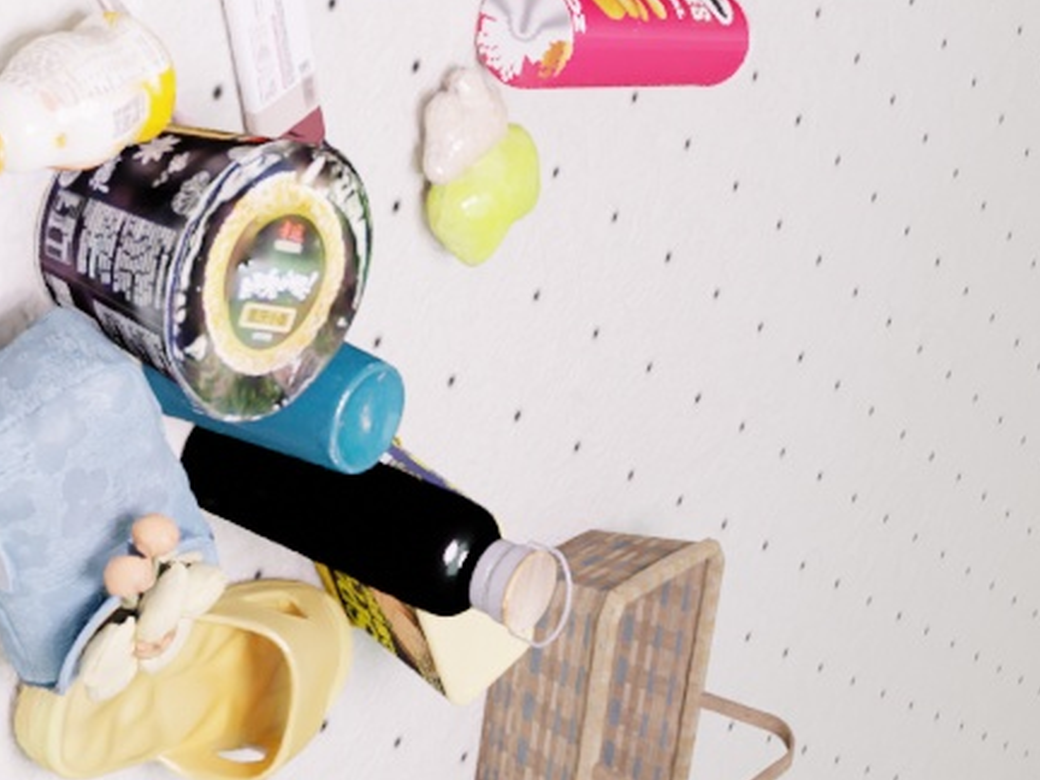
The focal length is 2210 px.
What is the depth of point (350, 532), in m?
1.10
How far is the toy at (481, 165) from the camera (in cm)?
129.0
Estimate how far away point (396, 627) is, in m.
1.24
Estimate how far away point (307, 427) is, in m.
1.08
